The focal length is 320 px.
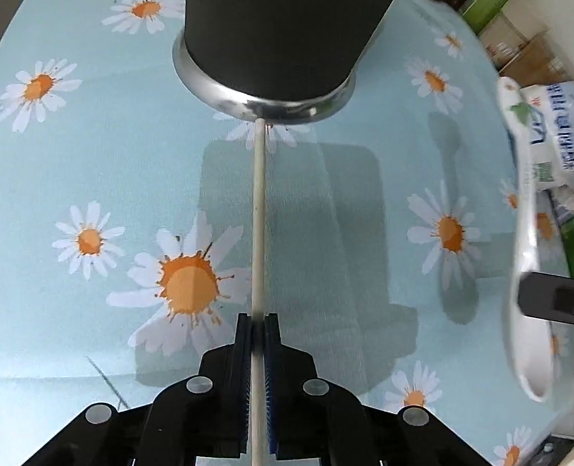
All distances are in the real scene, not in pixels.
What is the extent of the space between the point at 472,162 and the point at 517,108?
0.107 m

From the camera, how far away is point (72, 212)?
0.431ft

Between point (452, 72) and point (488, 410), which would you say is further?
point (452, 72)

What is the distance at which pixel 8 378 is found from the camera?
0.326 ft

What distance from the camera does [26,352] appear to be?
0.107 metres

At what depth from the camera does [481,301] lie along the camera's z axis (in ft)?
0.584

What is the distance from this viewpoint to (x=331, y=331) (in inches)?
5.84

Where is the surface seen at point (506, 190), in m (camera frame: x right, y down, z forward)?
(0.177, -0.035, 0.214)

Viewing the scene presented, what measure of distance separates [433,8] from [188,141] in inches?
13.18

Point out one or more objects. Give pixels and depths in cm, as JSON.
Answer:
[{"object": "chopstick", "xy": [258, 219], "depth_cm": 15.1}]

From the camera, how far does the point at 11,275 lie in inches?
4.49

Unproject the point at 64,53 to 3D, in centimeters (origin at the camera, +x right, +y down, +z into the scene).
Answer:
(-14.6, -12.4, 15.3)

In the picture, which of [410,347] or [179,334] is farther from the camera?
[410,347]

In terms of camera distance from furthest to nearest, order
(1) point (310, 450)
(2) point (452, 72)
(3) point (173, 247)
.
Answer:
(2) point (452, 72) > (3) point (173, 247) > (1) point (310, 450)

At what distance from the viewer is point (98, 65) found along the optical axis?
157 millimetres

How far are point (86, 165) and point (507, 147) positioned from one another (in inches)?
12.45

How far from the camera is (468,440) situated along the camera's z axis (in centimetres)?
15.0

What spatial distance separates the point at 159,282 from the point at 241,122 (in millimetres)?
95
